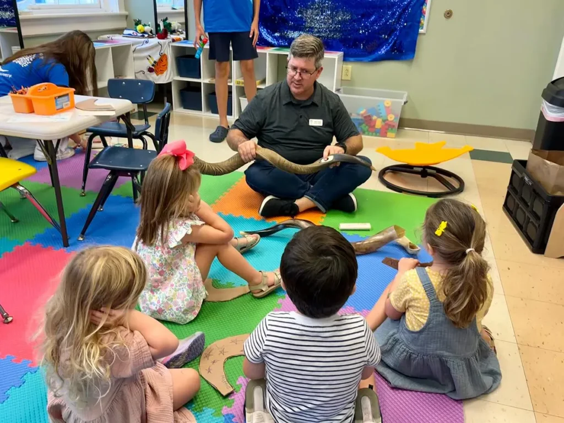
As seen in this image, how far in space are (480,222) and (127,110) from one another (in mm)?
1838

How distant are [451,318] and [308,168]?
53.6 inches

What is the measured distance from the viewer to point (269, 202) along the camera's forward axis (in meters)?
2.54

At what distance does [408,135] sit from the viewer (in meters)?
4.19

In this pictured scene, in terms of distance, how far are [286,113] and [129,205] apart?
1070 mm

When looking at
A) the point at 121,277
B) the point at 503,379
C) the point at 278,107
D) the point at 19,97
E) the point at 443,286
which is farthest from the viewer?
the point at 278,107

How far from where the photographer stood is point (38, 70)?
2.81 meters

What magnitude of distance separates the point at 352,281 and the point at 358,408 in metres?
0.43

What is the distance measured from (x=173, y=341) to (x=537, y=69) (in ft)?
13.1

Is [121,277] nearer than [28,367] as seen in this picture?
Yes

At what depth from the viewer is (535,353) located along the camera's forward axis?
5.39 feet

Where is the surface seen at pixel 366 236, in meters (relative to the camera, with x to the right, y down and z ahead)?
(0.46, 0.13, 2.43)

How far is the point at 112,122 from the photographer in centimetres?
294

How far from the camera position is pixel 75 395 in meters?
1.00

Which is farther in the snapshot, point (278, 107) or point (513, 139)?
point (513, 139)

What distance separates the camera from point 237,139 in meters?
2.55

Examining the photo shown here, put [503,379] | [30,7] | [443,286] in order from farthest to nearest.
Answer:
1. [30,7]
2. [503,379]
3. [443,286]

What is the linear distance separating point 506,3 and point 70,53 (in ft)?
11.2

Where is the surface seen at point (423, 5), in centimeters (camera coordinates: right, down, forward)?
(123, -179, 392)

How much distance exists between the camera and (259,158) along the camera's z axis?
8.20 ft

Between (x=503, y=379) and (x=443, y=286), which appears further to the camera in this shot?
(x=503, y=379)

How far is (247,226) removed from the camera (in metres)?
2.48

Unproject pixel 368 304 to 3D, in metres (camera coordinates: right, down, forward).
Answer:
(0.35, 0.38, 1.85)
